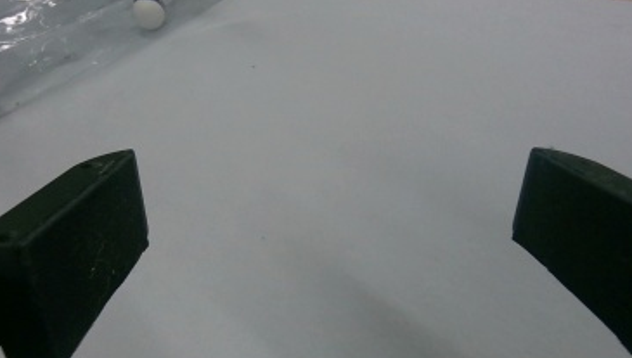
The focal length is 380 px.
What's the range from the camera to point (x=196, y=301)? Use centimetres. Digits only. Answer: 16.2
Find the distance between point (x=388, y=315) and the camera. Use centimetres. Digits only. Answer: 15.1
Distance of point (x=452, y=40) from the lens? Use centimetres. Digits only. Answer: 27.1
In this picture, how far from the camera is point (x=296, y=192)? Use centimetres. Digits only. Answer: 19.5
